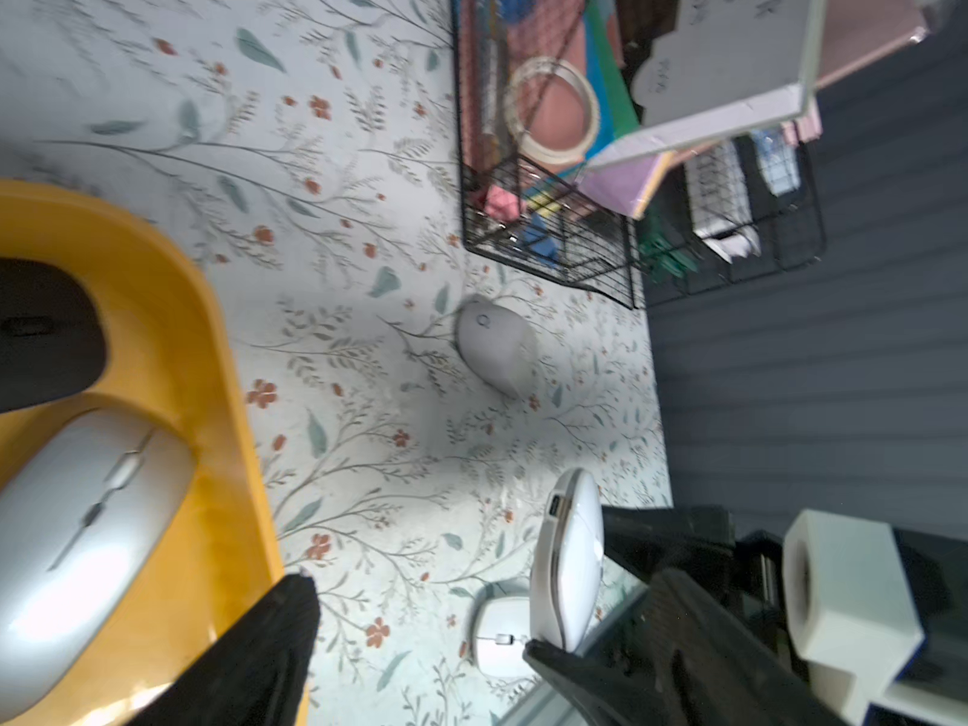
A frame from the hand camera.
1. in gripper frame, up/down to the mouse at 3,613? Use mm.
down: 51 millimetres
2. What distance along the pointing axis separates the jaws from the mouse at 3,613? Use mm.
approx. 29 millimetres
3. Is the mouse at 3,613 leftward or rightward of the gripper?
left
